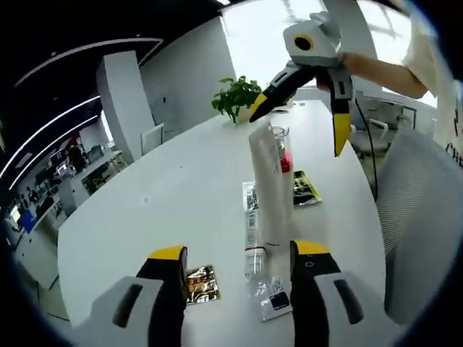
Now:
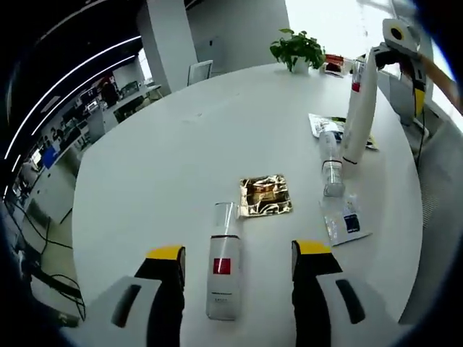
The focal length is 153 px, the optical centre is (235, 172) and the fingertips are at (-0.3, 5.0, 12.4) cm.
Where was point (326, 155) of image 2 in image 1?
[249, 241]
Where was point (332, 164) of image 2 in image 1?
[255, 251]
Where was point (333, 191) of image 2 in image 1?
[258, 277]
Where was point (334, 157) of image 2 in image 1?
[258, 243]
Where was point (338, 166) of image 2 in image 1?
[260, 253]
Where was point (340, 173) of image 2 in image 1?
[262, 259]
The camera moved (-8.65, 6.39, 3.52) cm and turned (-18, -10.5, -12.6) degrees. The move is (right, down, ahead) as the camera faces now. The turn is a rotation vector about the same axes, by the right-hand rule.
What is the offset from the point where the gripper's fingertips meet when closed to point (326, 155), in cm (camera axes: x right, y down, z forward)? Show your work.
Same point in image 1: (249, 241)
Lens distortion: too large to triangulate
Depth ≈ 19.0 cm
Right of the camera ≈ 13.1 cm
Down from the camera ≈ -2.5 cm
From the fingertips = (right, down, depth) - fingertips = (13.1, -2.5, 19.0) - (-0.3, 5.0, 12.4) = (13.4, -7.5, 6.6) cm
Between the fingers? no
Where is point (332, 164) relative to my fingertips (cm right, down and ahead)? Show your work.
Same point in image 1: (255, 251)
Lens distortion: too large to triangulate
Depth ≈ 17.6 cm
Right of the camera ≈ 13.1 cm
Down from the camera ≈ -1.1 cm
From the fingertips = (right, down, depth) - fingertips = (13.1, -1.1, 17.6) - (-0.3, 5.0, 12.4) = (13.4, -6.1, 5.2) cm
Between the fingers? no
